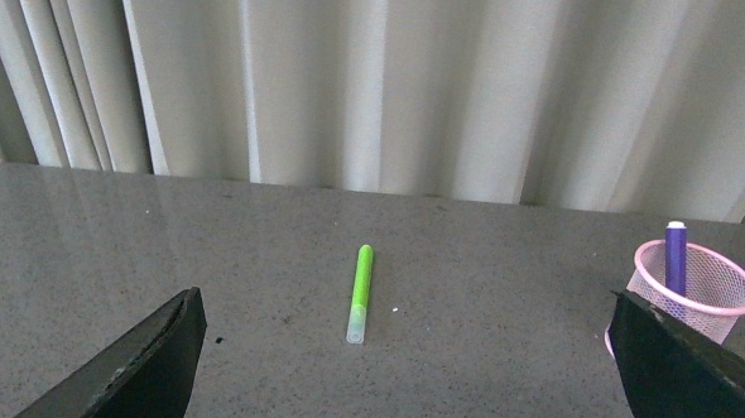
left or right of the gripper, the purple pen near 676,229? right
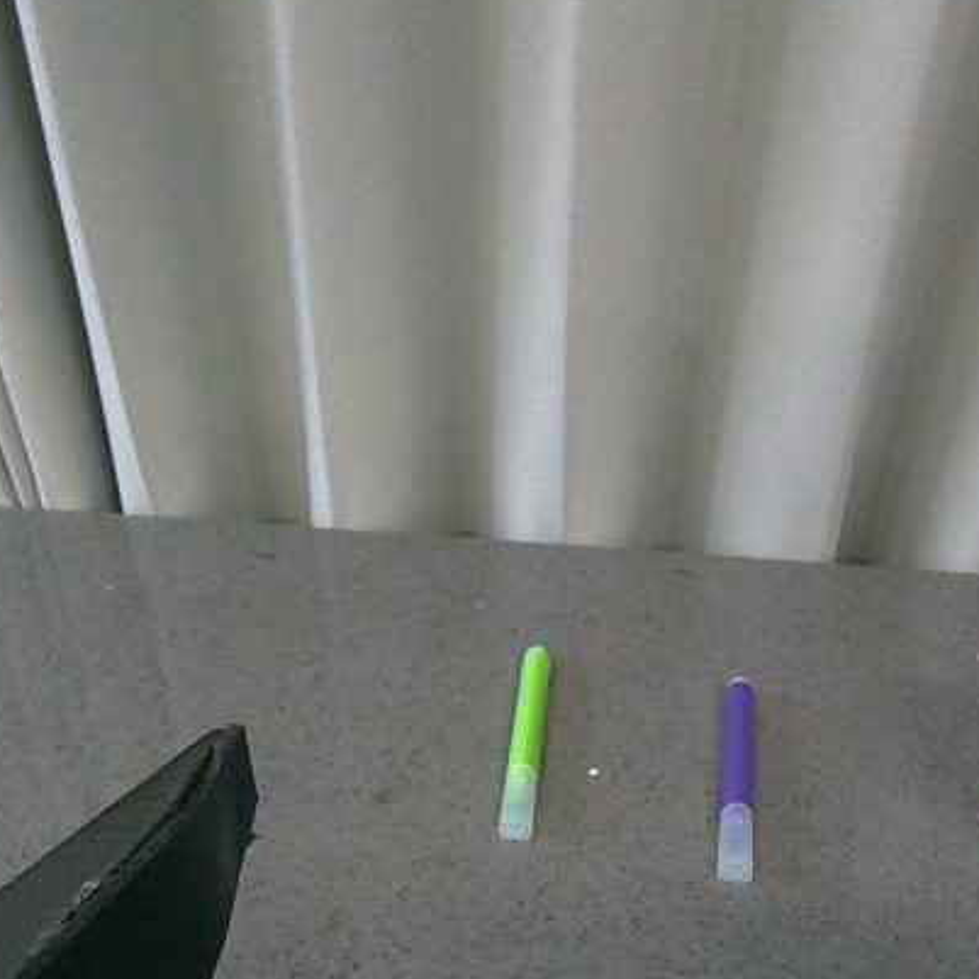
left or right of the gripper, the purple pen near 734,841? right
